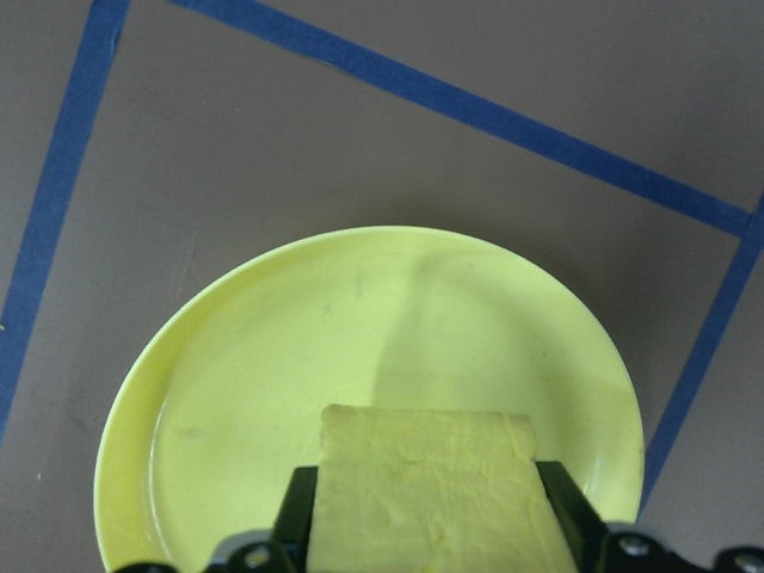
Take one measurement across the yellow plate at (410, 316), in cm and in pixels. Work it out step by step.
True size: about 17.1 cm
Opposite edges: (108, 419), (619, 359)
Size in pixels = sqrt((619 - 108)^2 + (419 - 359)^2) = 515 px
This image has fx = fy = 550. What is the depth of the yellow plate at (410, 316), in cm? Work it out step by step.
Distance = focal length * true size / size in pixels = 550 * 17.1 / 515 = 18.3 cm
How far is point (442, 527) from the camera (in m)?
0.12
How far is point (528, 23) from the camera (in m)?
0.18
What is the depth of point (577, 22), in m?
0.19
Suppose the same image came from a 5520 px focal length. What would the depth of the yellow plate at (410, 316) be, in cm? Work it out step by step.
Distance = focal length * true size / size in pixels = 5520 * 17.1 / 515 = 183.3 cm
